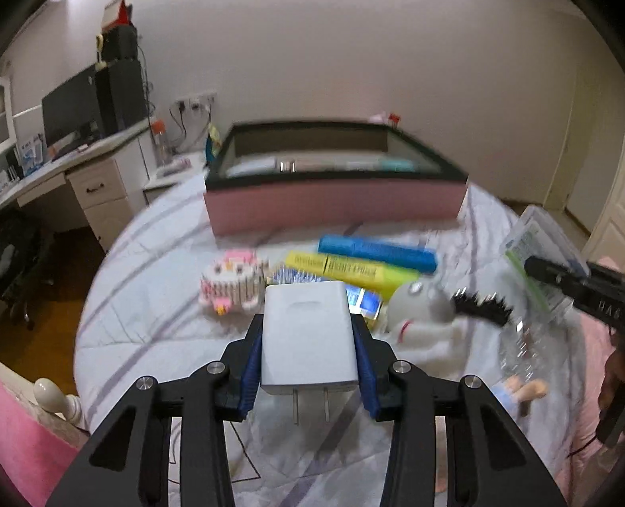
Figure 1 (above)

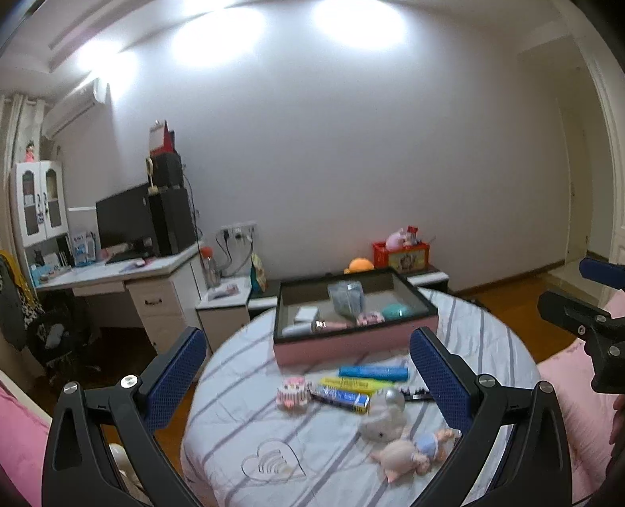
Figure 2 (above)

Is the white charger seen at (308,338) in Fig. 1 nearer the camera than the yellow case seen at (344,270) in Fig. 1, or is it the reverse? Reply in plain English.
The white charger is closest.
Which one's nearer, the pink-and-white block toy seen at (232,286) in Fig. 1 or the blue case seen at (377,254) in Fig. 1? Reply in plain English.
The closer one is the pink-and-white block toy.
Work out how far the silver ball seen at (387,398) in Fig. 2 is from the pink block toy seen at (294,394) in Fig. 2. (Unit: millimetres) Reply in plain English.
That's roughly 119 mm.
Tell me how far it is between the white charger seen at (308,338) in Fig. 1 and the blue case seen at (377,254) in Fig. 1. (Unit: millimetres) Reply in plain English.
approx 117 mm
